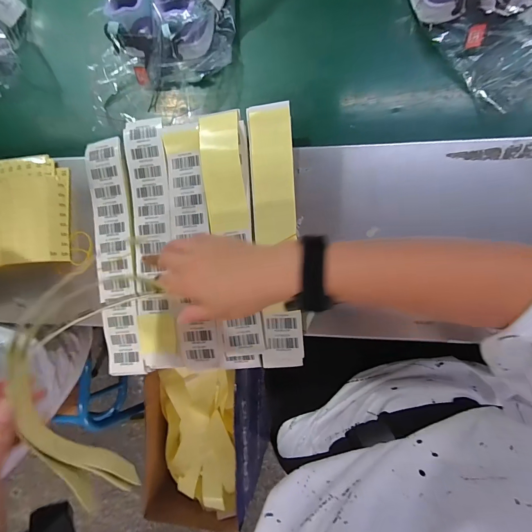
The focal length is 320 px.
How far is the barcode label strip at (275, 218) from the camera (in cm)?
39.8
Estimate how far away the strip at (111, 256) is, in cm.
43.0
